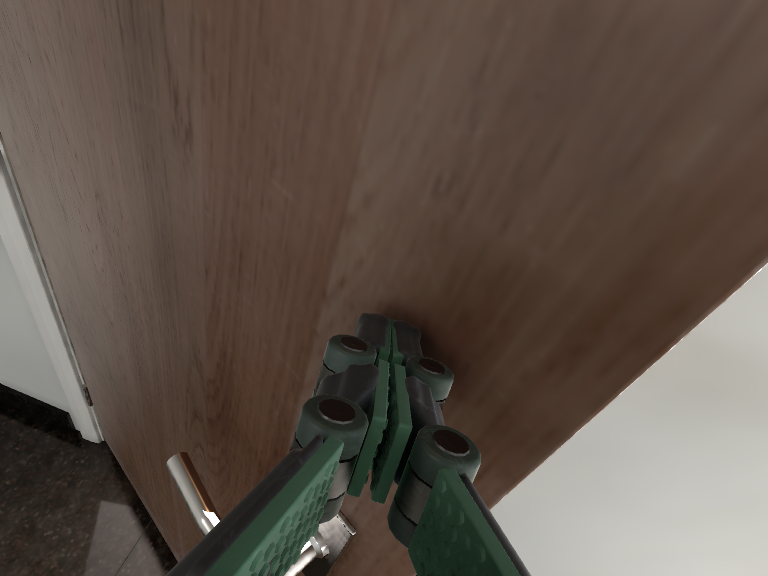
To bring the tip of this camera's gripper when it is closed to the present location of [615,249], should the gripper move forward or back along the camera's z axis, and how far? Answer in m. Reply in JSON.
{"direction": "back", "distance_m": 0.051}

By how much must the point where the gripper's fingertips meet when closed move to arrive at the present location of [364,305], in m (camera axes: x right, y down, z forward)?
(-0.008, -0.020, 0.032)

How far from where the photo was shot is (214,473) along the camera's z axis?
0.517 metres

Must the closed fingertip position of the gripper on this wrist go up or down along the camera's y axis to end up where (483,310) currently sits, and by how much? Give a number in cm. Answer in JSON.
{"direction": "up", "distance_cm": 2.0}

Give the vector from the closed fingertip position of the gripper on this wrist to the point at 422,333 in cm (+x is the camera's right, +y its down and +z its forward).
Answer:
(1.6, -1.0, 1.2)

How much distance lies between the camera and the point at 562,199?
0.121 meters

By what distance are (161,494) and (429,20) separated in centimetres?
100.6

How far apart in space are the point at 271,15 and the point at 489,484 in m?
0.201

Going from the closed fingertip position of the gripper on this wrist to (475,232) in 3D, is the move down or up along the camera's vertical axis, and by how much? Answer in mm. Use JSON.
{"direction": "up", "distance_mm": 45}

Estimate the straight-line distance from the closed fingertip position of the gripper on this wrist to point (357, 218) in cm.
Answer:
5.8

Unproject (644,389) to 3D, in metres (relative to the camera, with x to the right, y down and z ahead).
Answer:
(0.352, 0.137, 0.622)

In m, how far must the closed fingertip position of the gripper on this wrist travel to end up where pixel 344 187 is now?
0.070

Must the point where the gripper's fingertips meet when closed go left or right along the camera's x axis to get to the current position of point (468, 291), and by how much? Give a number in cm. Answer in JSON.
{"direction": "right", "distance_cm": 2.9}

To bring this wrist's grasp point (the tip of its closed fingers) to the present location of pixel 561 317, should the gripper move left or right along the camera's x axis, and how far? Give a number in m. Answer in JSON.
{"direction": "right", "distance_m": 0.053}

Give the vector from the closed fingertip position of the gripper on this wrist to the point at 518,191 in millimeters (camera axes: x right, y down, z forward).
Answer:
(39, -55, -39)

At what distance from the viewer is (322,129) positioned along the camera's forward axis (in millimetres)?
177

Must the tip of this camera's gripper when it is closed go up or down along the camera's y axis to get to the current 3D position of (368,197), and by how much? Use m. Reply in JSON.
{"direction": "up", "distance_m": 0.062}

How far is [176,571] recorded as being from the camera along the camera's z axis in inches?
2.68

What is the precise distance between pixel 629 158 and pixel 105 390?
1026 millimetres

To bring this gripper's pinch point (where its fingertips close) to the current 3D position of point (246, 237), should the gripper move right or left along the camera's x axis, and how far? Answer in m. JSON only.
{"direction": "left", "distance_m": 0.075}
